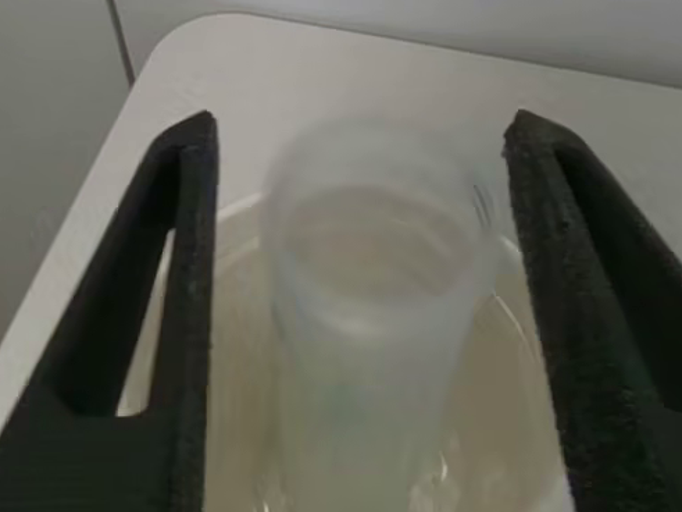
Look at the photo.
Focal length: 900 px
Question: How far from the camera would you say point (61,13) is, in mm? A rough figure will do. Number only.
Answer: 361

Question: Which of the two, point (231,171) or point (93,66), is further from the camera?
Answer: point (93,66)

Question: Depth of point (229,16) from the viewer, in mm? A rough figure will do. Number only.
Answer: 336

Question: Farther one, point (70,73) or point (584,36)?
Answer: point (70,73)

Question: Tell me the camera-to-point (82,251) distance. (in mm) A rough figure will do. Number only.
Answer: 293

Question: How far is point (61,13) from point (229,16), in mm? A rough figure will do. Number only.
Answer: 79

